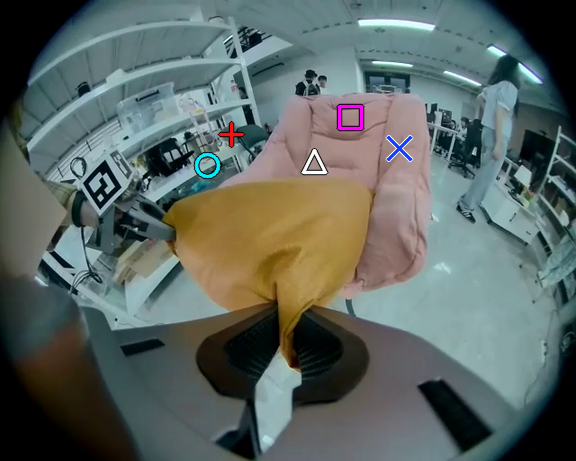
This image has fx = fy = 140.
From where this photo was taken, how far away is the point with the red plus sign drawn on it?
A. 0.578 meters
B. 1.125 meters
B
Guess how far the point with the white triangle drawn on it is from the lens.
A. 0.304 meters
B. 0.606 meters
B
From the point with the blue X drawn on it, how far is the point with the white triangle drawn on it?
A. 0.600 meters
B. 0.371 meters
B
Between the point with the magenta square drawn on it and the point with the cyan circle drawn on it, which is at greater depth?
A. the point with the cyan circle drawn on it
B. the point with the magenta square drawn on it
A
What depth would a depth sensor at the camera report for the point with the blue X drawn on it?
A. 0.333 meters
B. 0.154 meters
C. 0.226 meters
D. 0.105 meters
A
